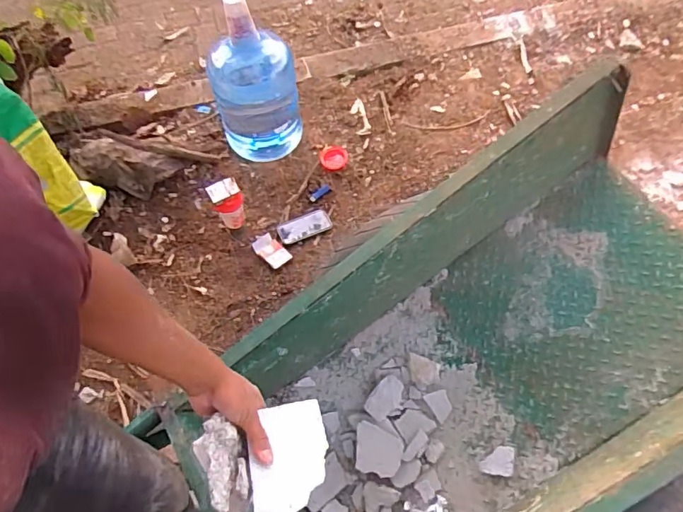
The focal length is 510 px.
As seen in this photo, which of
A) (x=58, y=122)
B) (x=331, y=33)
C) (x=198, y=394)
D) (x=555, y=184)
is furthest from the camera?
(x=331, y=33)

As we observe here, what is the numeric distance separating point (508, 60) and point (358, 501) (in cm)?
169.5

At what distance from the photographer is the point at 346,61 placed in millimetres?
2018

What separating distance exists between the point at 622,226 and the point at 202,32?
2.051 metres

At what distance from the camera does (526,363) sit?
1.093 metres

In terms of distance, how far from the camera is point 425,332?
3.901ft

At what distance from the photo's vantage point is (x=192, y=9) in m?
2.468

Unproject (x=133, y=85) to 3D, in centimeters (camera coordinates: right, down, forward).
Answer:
(-92.3, -75.7, 226.2)

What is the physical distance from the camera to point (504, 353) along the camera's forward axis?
1.116m

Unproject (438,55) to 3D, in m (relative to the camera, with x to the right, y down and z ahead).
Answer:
(0.375, -0.778, 1.982)

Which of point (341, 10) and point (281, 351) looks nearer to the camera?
point (281, 351)

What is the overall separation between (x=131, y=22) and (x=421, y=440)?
7.772 feet

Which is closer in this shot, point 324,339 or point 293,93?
point 324,339

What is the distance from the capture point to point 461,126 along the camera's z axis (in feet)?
5.943

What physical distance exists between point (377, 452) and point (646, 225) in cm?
75.3

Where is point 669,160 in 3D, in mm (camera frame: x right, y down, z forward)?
(1097, -318, 1705)

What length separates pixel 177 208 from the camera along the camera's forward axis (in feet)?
5.634

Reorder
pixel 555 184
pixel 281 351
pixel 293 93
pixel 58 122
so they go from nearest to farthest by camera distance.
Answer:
pixel 281 351, pixel 555 184, pixel 293 93, pixel 58 122

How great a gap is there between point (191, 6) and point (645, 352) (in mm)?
2437

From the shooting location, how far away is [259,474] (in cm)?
62.3

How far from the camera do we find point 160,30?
7.922ft

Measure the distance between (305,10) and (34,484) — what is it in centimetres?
230.6

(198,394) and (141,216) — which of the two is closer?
(198,394)
